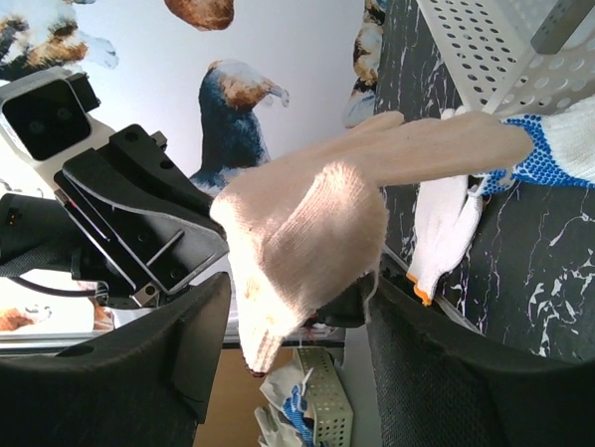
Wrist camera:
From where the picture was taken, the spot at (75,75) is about 248 mm away.
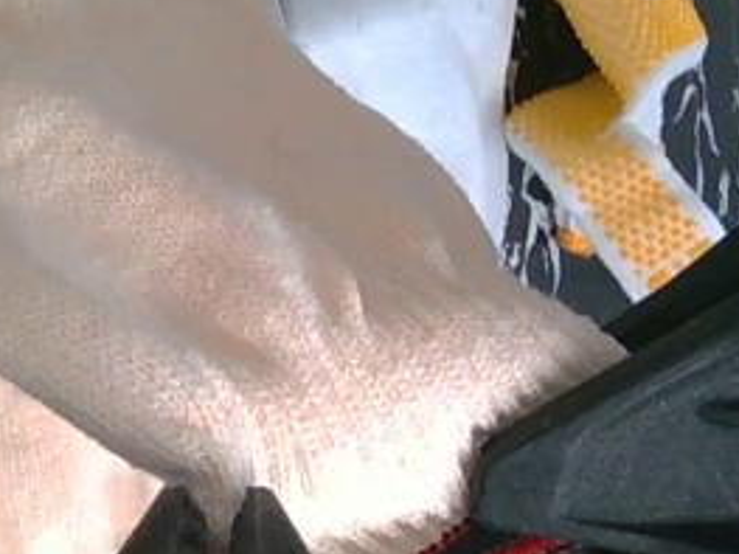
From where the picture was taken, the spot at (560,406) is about 166 mm away.
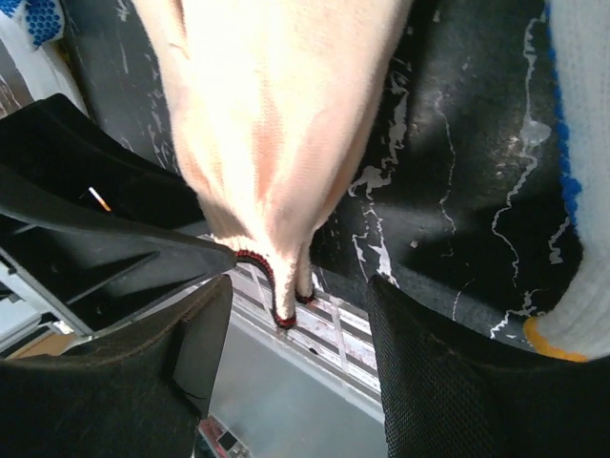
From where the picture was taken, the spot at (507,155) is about 103 mm away.
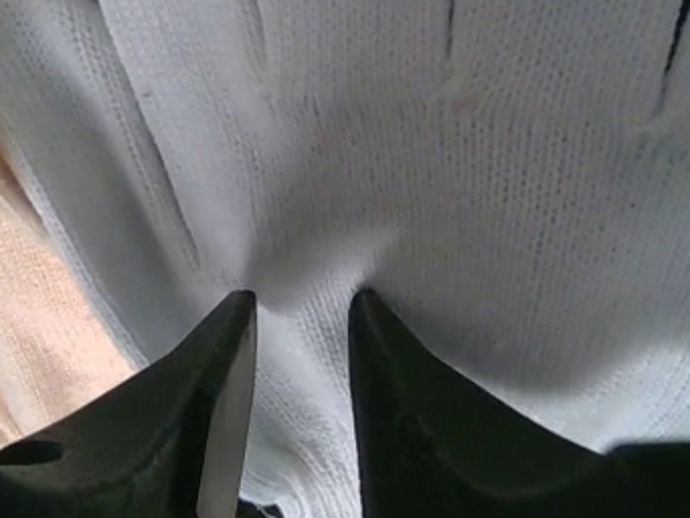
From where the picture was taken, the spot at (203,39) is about 118 mm away.
